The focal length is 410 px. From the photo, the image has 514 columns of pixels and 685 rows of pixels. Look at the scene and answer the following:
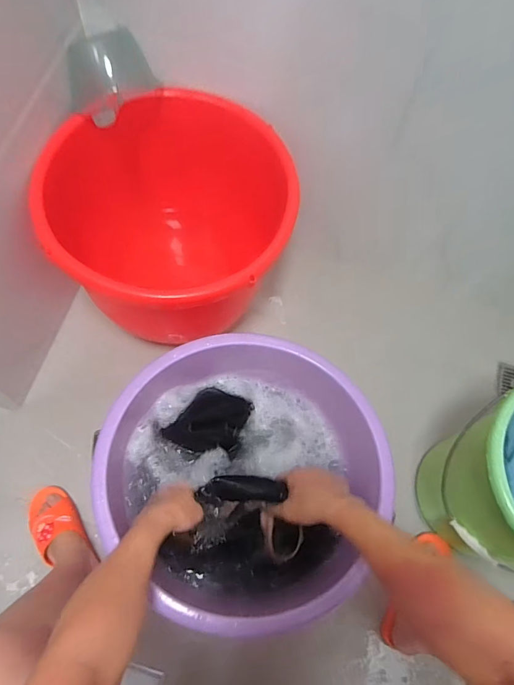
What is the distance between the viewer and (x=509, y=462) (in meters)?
0.626

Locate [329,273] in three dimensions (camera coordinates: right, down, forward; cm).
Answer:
(17.6, -15.7, 112.3)

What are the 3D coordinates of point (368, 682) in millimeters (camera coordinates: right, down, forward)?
(211, 644, 689)

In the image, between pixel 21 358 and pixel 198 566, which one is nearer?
pixel 198 566

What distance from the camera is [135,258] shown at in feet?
3.142

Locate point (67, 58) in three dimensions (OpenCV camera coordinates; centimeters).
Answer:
(-33.0, -46.8, 76.5)

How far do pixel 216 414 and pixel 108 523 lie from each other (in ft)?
0.725

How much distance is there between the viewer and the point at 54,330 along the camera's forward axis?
0.910 metres

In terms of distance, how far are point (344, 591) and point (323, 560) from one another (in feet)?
0.254

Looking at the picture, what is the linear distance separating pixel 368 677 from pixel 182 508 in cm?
57.0

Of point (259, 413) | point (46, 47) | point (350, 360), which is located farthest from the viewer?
point (350, 360)

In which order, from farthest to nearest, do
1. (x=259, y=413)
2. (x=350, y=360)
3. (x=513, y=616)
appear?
(x=350, y=360), (x=259, y=413), (x=513, y=616)

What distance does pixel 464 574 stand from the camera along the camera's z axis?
321 millimetres

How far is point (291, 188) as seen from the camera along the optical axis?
771 millimetres

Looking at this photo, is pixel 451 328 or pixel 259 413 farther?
pixel 451 328

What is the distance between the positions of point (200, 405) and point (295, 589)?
29.2 centimetres

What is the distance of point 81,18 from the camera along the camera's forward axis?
2.544 feet

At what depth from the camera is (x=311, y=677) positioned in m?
0.684

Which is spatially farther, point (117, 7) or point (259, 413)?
point (117, 7)

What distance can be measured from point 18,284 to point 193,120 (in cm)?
44.5

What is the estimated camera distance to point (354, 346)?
1.142 meters

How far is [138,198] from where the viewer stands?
875 millimetres

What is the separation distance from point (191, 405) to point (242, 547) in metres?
0.216
